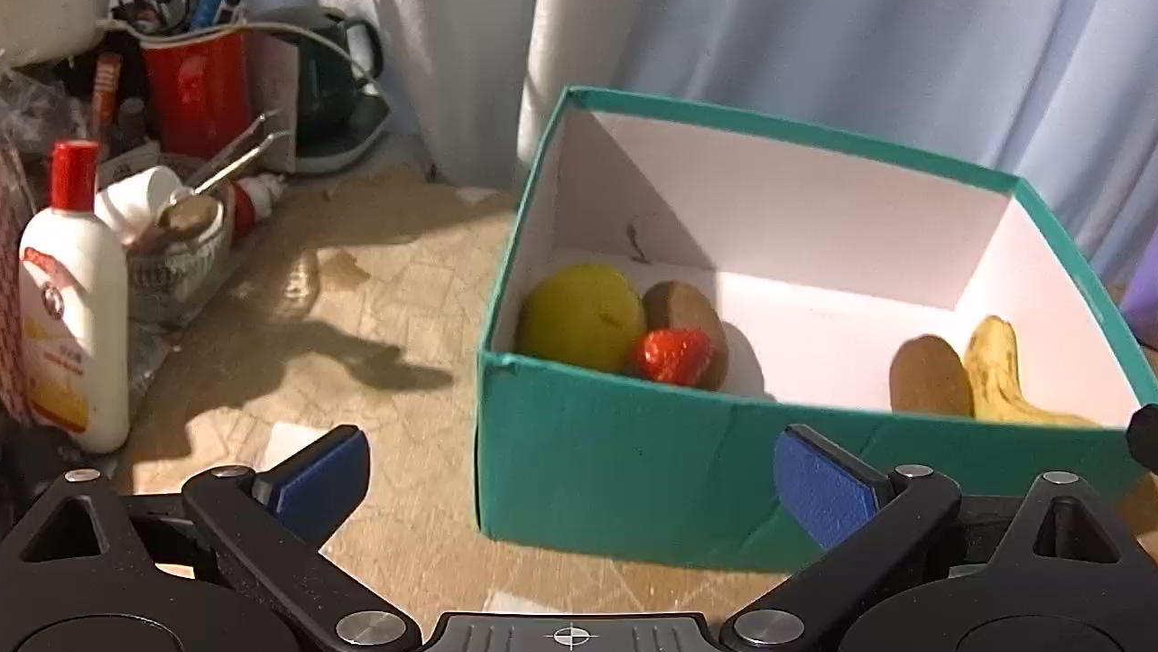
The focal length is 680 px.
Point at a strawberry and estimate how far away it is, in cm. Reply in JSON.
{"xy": [669, 355], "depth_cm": 28.2}
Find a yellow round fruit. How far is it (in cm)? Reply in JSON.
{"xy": [584, 313], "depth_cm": 29.5}
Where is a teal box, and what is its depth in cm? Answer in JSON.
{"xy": [829, 248], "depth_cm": 39.4}
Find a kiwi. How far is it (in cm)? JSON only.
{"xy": [674, 305], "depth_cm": 33.0}
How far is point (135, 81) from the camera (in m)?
0.36
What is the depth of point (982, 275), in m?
0.38
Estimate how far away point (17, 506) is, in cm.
21.9
